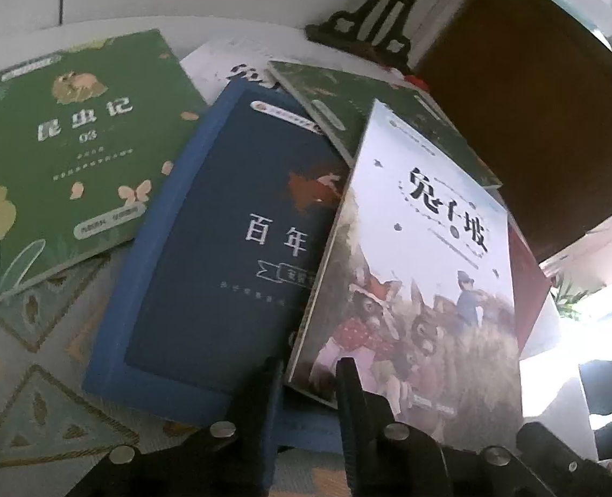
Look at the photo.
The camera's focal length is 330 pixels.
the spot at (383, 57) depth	39 cm.
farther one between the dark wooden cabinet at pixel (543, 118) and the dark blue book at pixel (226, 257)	The dark wooden cabinet.
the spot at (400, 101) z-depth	33 cm.
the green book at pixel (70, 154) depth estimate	15 cm.
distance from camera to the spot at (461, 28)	39 cm.
